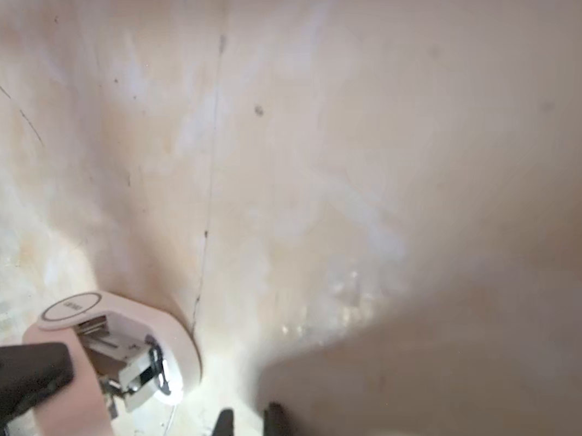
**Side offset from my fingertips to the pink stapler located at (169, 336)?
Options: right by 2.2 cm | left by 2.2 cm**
left by 2.2 cm

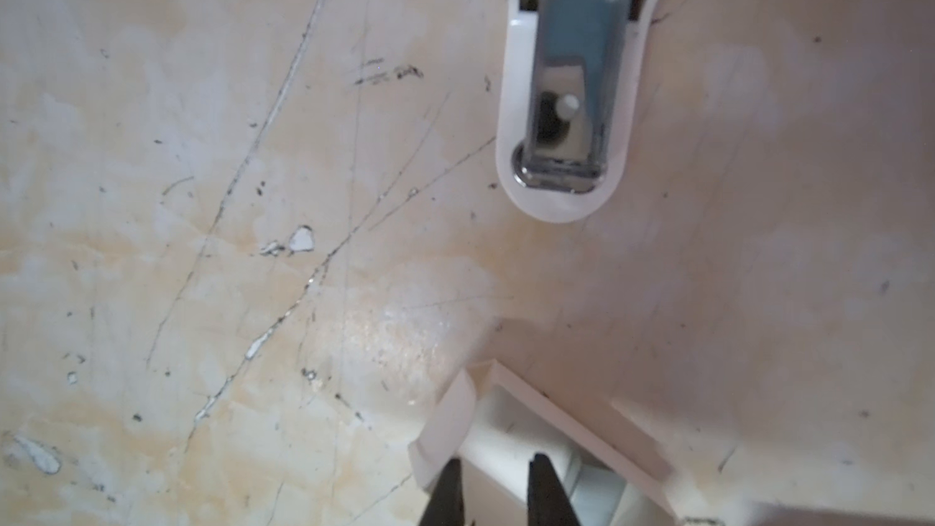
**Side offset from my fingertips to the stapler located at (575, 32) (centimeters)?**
Right by 1.6 cm.

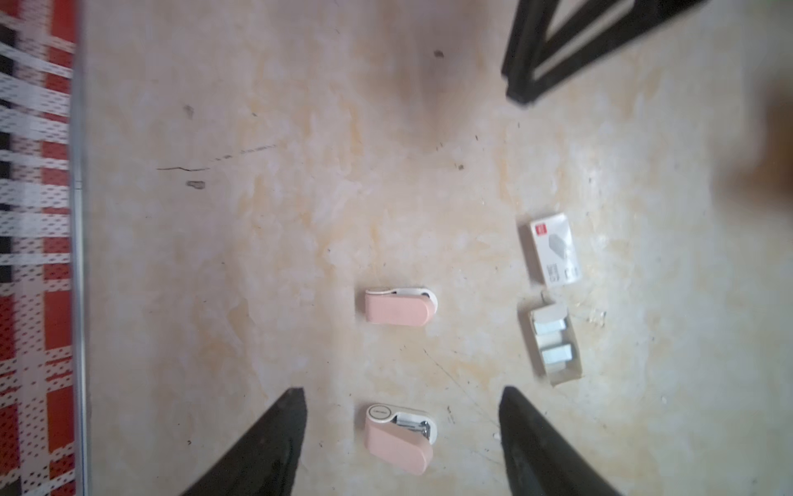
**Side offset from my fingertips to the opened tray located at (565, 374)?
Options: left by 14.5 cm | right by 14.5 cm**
right by 14.5 cm

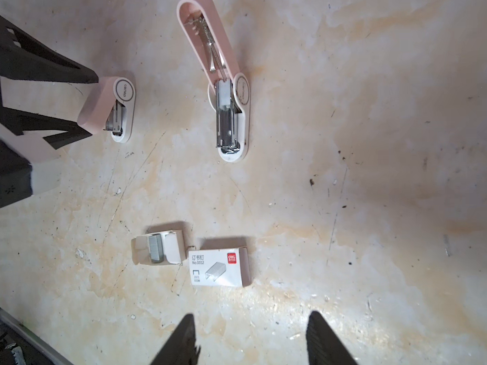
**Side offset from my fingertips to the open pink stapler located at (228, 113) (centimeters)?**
Left by 1.4 cm.

